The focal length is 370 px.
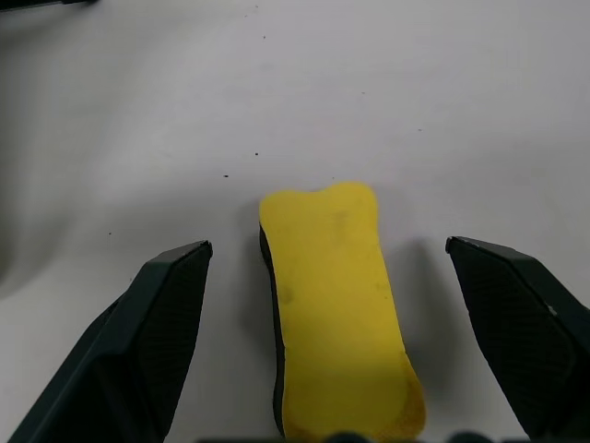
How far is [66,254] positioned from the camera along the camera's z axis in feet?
0.386

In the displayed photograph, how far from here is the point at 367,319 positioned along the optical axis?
0.303ft

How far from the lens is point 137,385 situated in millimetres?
61

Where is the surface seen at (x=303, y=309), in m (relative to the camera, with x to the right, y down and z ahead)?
(0.003, 0.023, 0.093)

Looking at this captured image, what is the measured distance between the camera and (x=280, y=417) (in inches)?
3.17

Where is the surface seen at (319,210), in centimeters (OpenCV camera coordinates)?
(0.9, -0.3, 10.7)

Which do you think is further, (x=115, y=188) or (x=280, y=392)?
(x=115, y=188)

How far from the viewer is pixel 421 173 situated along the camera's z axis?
0.428ft

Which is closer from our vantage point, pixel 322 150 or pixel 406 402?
pixel 406 402

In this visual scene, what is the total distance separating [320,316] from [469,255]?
0.040 metres

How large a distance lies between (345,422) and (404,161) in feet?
0.295

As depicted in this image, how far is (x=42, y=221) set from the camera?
12.3cm

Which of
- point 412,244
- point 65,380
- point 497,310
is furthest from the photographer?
point 412,244

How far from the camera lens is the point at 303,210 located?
0.107 m

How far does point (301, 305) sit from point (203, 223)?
0.164ft

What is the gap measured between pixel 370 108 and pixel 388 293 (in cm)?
8.3

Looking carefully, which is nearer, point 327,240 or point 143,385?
point 143,385

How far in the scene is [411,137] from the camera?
0.456ft

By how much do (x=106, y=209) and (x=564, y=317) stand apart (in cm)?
13.0

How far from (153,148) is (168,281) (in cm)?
8.2

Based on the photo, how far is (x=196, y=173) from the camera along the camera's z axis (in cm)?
13.4

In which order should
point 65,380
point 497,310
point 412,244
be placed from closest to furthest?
point 65,380 < point 497,310 < point 412,244

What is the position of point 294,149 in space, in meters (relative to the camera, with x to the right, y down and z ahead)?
(0.002, -0.027, 0.139)
